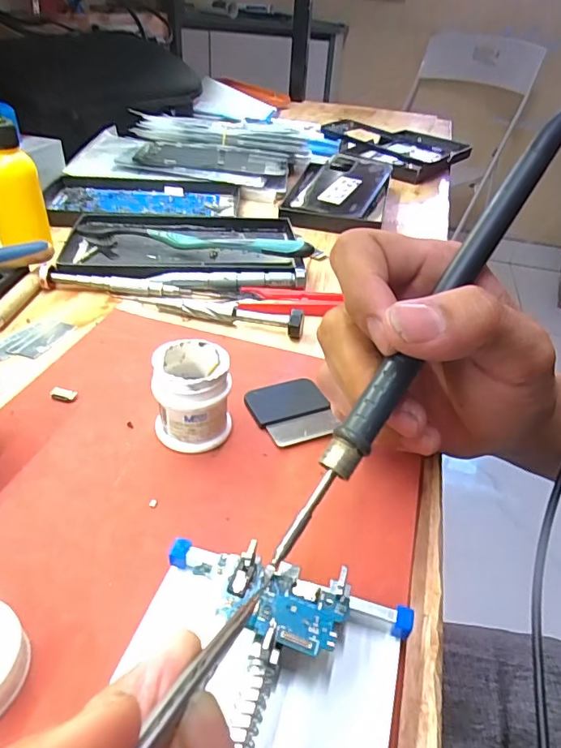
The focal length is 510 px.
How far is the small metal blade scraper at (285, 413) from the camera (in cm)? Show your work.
Opposite edges: (255, 423), (328, 401)
Actual span ≈ 3.8 cm
Span in pixels = √((328 - 255)² + (423 - 401)²) = 76 px
Distance from the camera = focal length × actual span / span in pixels = 510 × 3.8 / 76 = 25.5 cm
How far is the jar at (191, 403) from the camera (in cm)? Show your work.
Opposite edges: (191, 338), (191, 454)
Actual span ≈ 5.2 cm
Span in pixels = 454 - 338 = 116 px
Distance from the camera = focal length × actual span / span in pixels = 510 × 5.2 / 116 = 22.9 cm
